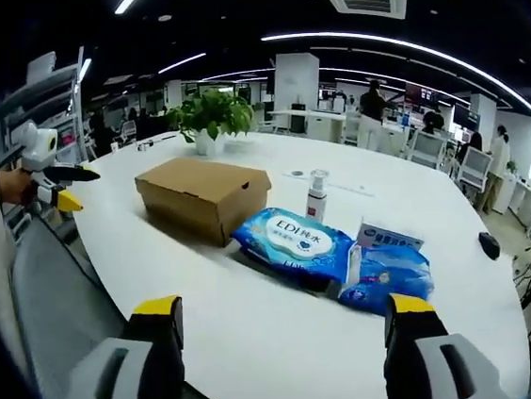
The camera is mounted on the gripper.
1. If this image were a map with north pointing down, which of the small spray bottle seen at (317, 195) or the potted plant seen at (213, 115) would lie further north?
the small spray bottle
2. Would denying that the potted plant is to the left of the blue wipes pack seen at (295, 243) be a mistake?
yes
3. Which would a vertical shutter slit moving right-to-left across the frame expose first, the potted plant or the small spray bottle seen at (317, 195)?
the small spray bottle
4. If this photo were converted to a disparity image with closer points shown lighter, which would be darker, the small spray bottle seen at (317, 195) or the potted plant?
the potted plant
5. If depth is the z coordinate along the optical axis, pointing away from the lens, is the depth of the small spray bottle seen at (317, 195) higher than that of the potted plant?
no
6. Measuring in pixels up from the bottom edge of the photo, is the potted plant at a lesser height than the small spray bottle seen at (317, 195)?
no
